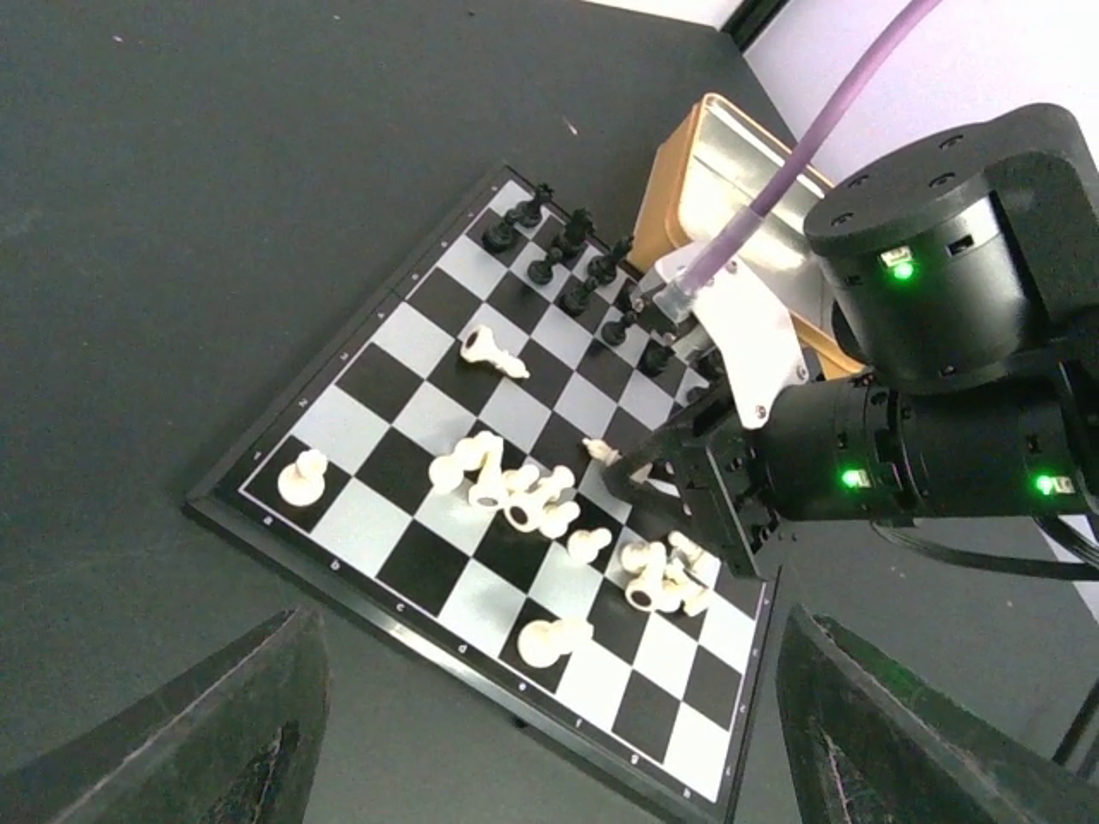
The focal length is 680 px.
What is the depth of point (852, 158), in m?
0.702
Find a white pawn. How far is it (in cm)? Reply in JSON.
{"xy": [304, 479], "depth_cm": 27.0}
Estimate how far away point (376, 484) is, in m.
0.292
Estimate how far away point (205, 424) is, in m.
0.283
